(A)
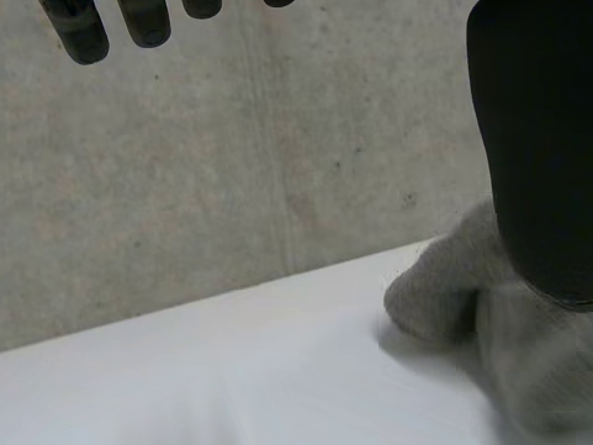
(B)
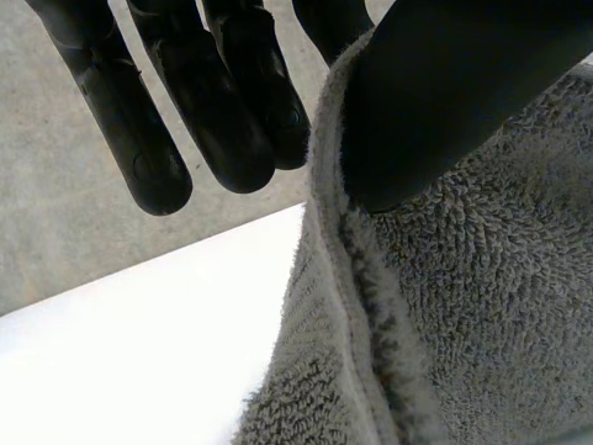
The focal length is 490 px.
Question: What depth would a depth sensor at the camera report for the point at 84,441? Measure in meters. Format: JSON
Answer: {"answer_m": 0.328}

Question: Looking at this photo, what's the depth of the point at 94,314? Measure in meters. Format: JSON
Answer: {"answer_m": 0.547}

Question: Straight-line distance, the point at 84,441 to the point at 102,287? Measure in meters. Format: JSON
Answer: {"answer_m": 0.329}

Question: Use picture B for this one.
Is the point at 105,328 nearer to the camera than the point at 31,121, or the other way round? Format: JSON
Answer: {"answer": "point at 105,328"}

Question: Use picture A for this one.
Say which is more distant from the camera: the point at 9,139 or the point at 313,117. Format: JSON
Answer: {"answer": "point at 313,117"}

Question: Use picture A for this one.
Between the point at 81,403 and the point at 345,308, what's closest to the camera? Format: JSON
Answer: {"answer": "point at 81,403"}

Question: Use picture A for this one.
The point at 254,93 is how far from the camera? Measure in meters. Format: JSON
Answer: {"answer_m": 0.679}

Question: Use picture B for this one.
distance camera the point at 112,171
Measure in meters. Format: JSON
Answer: {"answer_m": 0.647}

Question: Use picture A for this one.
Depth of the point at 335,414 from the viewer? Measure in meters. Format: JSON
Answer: {"answer_m": 0.402}

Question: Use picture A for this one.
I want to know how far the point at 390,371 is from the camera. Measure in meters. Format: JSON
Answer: {"answer_m": 0.447}

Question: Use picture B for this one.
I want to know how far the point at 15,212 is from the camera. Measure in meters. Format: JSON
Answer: {"answer_m": 0.633}

